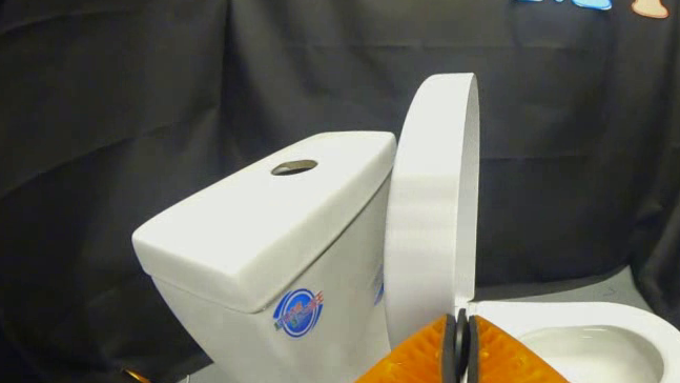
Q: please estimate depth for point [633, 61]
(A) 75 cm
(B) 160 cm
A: (A)
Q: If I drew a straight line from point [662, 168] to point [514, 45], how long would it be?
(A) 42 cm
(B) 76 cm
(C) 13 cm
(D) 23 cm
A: (B)
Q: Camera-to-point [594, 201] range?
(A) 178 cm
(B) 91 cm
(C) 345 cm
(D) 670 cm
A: (B)
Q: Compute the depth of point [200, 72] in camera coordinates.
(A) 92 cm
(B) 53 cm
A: (A)
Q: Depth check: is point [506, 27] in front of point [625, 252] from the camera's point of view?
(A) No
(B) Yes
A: (B)
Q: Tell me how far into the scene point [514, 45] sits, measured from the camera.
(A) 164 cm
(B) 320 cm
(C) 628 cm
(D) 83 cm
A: (D)
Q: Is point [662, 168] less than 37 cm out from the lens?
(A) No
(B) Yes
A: (A)
